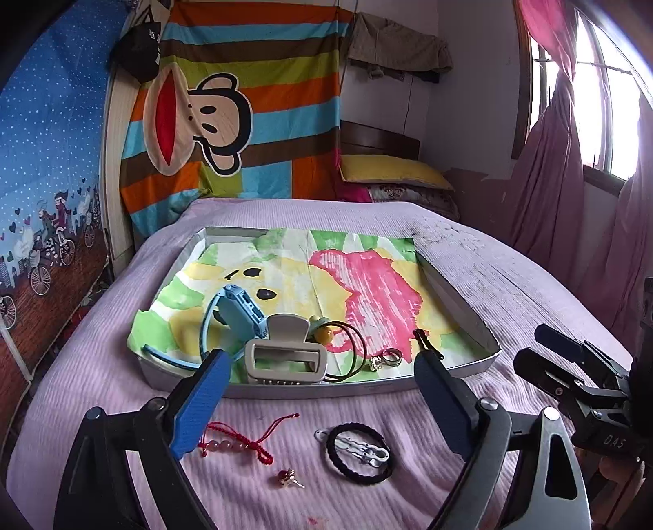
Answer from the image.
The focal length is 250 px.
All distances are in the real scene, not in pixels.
direct distance the spot at pixel column 453, row 407–the spot at pixel column 418, row 174: 139.1 cm.
the spot at pixel column 456, row 396 distance from viewpoint: 6.9 cm.
camera range to the spot at pixel column 430, row 126: 148.1 cm.
the spot at pixel column 325, row 288 depth estimate: 31.7 cm.
